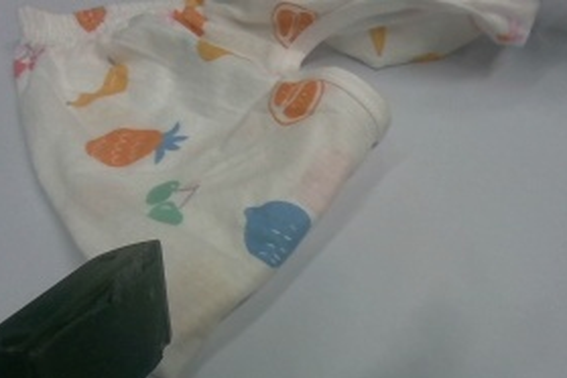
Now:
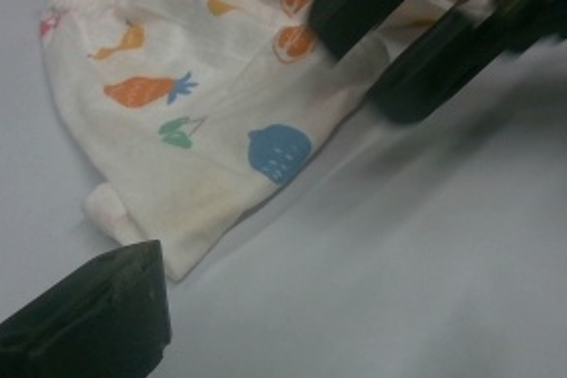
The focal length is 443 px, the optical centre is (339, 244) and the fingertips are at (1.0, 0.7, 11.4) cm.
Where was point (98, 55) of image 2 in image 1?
[78, 102]
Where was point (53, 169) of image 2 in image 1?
[33, 249]
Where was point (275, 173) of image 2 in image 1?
[273, 258]
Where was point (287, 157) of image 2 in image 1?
[286, 238]
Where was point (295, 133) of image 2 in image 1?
[294, 209]
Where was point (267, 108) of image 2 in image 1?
[263, 178]
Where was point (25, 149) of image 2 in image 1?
[1, 222]
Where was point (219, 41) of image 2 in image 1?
[210, 88]
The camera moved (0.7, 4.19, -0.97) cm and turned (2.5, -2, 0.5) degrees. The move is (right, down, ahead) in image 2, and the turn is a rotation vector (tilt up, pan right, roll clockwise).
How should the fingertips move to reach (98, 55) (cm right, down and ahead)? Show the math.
Match in image 1: (78, 102)
Lens distortion: small
With the camera's turn undone = (78, 102) rotated by (-2.5, 2, -0.5) degrees = (100, 128)
Parallax in y = 128 − 55 = 73 px
Pixels from centre = 128 − 244 = -116 px
Depth = (focal length × move down − pixels from centre × move ahead) / parallax = (443 × 4.19 − (-116) × (-0.97)) / 73 = (1856.17 − 112.52) / 73 = 1743.65 / 73 = 23.9 cm
Right of the camera ≈ -13.1 cm
Down from the camera ≈ -10.3 cm
Offset = (right, down, depth) − fingertips = (-13.1, -10.3, 23.9) − (1.0, 0.7, 11.4) = (-14.1, -11.0, 12.5) cm
Is that point where the fingertips would close? no
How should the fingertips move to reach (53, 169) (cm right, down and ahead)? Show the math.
Match in image 1: (33, 249)
Lens distortion: small
With the camera's turn undone = (33, 249) rotated by (-2.5, 2, -0.5) degrees = (55, 271)
Parallax in y = 271 − 169 = 102 px
Pixels from centre = 271 − 244 = 27 px
Depth = (focal length × move down − pixels from centre × move ahead) / parallax = (443 × 4.19 − 27 × (-0.97)) / 102 = (1856.17 − (-26.19)) / 102 = 1882.36 / 102 = 18.5 cm
Right of the camera ≈ -12.1 cm
Down from the camera ≈ -3.2 cm
Offset = (right, down, depth) − fingertips = (-12.1, -3.2, 18.5) − (1.0, 0.7, 11.4) = (-13.1, -3.9, 7.1) cm
Is that point where the fingertips would close? no
